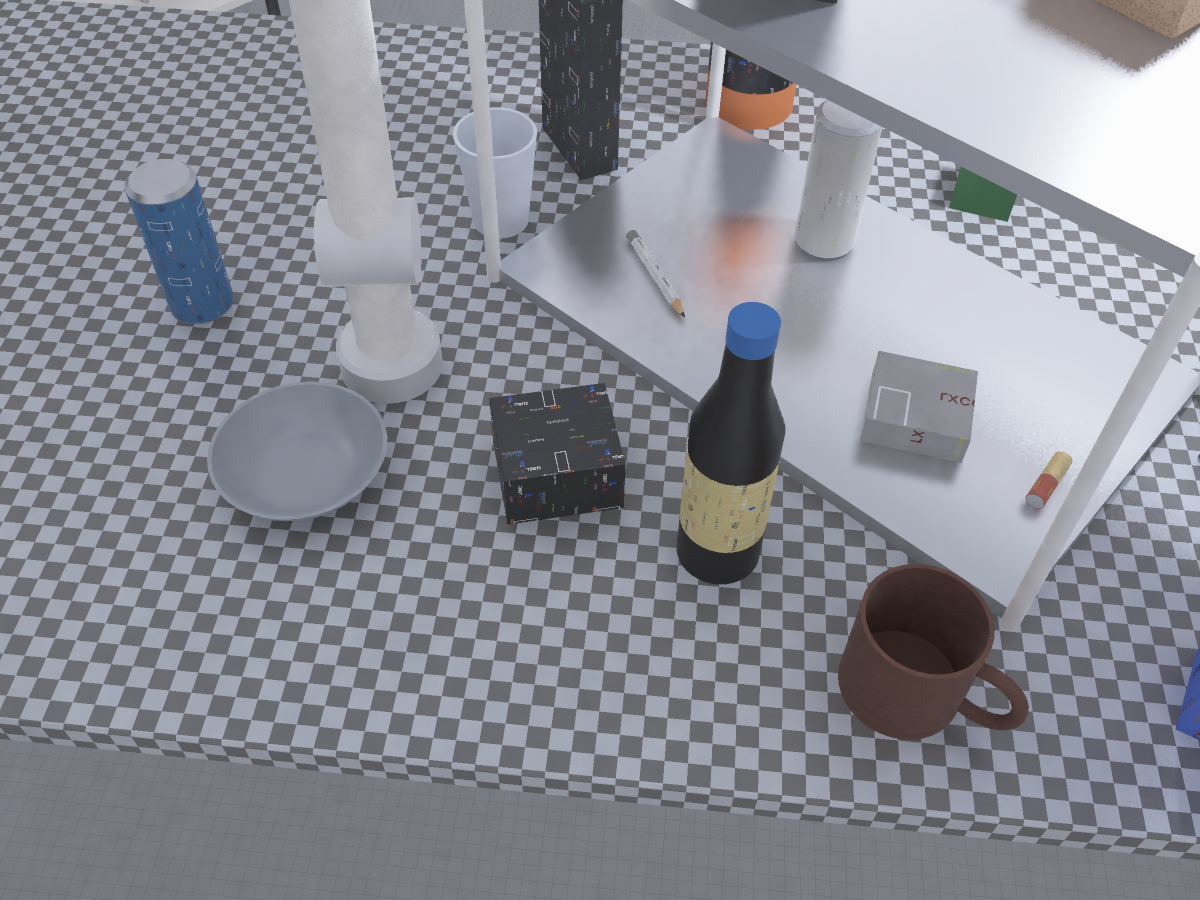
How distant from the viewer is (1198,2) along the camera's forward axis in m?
0.67

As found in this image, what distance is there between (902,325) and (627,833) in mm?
862

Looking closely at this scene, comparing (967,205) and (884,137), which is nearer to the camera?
(967,205)

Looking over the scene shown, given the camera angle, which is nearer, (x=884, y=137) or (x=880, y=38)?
(x=880, y=38)

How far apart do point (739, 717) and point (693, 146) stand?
1.909ft

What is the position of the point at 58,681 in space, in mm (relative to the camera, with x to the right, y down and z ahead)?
(-356, 152, 779)

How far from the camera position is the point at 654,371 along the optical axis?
3.084 feet

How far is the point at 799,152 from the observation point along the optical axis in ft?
3.75

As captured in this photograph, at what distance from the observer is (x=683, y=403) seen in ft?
3.07

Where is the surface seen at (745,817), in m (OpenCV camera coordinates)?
(0.193, 0.487, 1.567)

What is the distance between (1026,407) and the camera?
921 millimetres

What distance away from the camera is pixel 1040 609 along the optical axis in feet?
2.70

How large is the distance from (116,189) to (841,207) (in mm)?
659

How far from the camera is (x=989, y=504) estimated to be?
2.827 feet

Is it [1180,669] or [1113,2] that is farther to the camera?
[1180,669]

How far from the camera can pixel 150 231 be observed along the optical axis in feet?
2.97

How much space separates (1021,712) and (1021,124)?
13.48 inches

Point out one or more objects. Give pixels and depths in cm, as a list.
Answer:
- can (180, 240): 91.4 cm
- mug (924, 640): 80.2 cm
